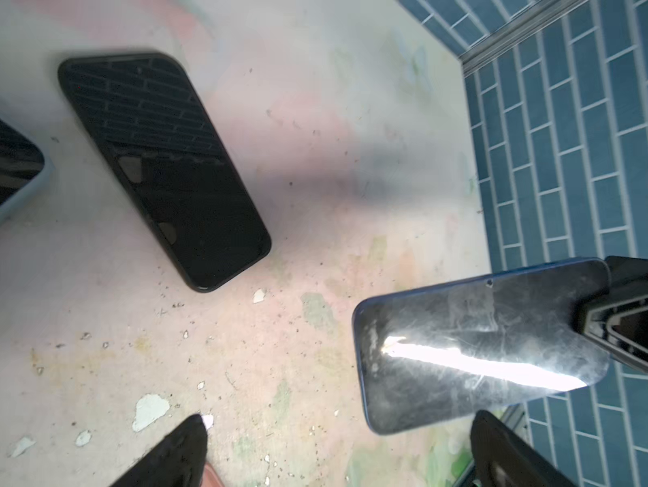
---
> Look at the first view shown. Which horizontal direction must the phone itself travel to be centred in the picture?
Right
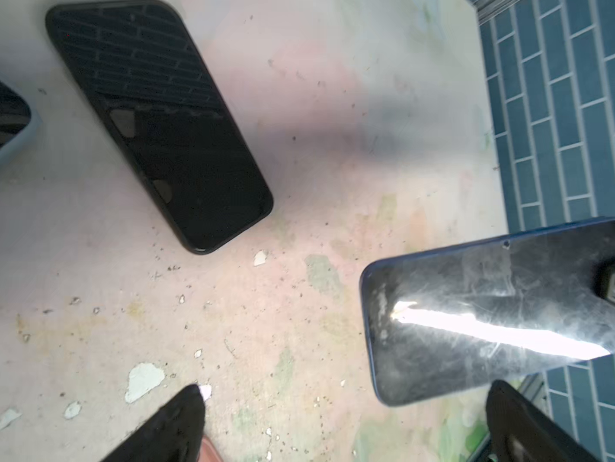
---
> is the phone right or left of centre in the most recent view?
Left
